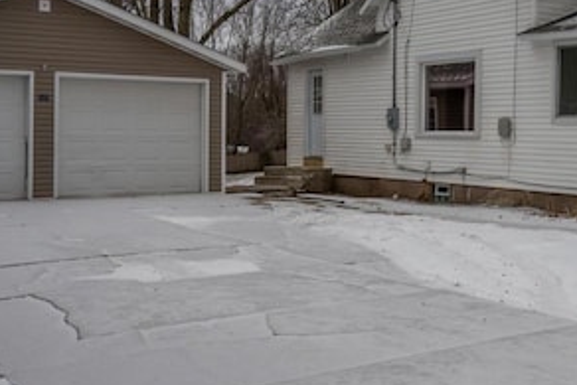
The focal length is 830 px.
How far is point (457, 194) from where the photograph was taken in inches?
612

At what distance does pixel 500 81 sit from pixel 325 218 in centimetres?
421

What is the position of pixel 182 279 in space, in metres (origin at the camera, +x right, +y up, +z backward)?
(-0.96, -0.80, -7.96)

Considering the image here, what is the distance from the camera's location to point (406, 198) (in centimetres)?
1673

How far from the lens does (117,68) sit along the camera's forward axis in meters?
15.9

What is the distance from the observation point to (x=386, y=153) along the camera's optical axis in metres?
17.3

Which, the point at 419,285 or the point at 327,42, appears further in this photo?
the point at 327,42

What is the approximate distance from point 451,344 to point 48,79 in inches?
452

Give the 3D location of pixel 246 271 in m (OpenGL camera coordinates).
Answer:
(-0.40, -0.77, -8.36)

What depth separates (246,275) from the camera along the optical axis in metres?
8.15

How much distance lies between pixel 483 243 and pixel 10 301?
5408mm

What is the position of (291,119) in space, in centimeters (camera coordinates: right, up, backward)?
(9, 182, -2073)

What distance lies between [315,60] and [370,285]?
12.3m

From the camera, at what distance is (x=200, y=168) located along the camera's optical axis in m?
17.1

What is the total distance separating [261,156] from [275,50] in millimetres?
7532

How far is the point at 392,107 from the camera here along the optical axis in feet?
55.7

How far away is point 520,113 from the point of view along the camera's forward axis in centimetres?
1409

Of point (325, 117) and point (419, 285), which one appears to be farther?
point (325, 117)

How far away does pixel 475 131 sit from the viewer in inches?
596

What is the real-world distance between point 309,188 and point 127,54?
5049mm
